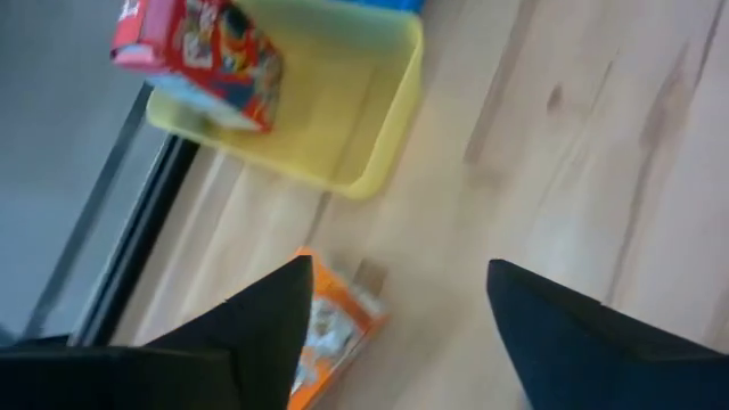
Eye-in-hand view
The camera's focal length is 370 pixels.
1. Compared with the yellow tray at pixel (354, 108), is the red cereal box at pixel (201, 51) closer to the camera?
A. No
B. Yes
B
2. The surface at (576, 261) further away than the surface at (164, 186)?
A. No
B. Yes
A
3. For the log: distance between the yellow tray at pixel (354, 108) and the red cereal box at pixel (201, 51)?
A. 3 centimetres
B. 6 centimetres
C. 12 centimetres
C
4. What's the distance from my viewpoint to the small orange box at pixel (330, 330)?
A. 24 centimetres
B. 91 centimetres
C. 46 centimetres
D. 12 centimetres
A
5. Find the distance between the surface at (352, 325) and the camera.
A. 143 centimetres
B. 23 centimetres
C. 43 centimetres
D. 78 centimetres
B
6. Camera distance of the surface at (231, 41)?
A. 26 centimetres
B. 56 centimetres
C. 6 centimetres
D. 12 centimetres
A
7. distance from the small orange box at pixel (330, 330) to the surface at (164, 186)?
A. 21 centimetres
B. 38 centimetres
C. 6 centimetres
D. 11 centimetres
A
8. Which is closest to the camera between the surface at (555, 272) and the surface at (584, 343)?
A. the surface at (555, 272)
B. the surface at (584, 343)
B
